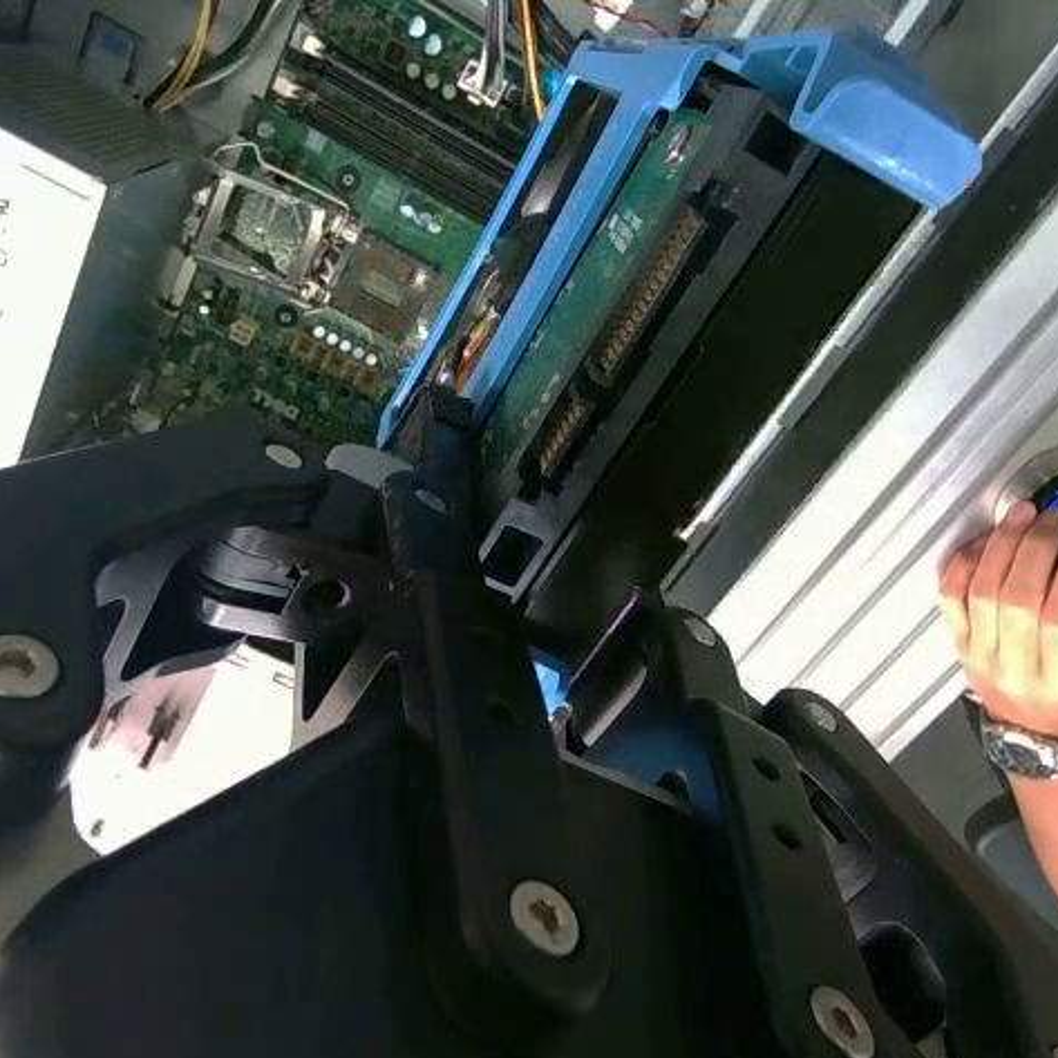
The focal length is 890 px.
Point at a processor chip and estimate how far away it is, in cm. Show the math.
Position in the image: (385, 285)
Opposite edges: (345, 267), (423, 306)
Apparent span = sqrt((423 - 345)**2 + (306 - 267)**2) = 87 px
Actual span ~ 4.3 cm
Depth = focal length * actual span / apparent span = 890 * 4.3 / 87 = 44.0 cm
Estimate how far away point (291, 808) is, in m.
0.071
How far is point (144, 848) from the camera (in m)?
0.063
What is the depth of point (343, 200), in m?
0.423
